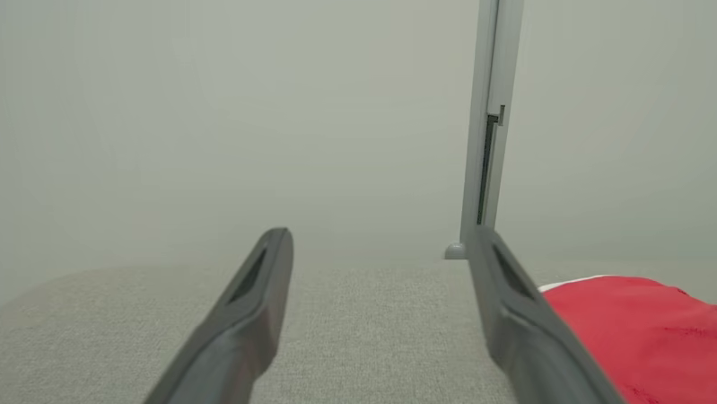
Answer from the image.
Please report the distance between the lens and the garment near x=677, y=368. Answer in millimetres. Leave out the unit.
257
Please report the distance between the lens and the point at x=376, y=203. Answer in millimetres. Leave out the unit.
820
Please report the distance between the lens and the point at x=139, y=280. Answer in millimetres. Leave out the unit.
483
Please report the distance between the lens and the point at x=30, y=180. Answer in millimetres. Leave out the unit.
824
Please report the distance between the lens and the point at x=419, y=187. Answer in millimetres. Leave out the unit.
805
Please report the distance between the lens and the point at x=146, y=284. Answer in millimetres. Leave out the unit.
472
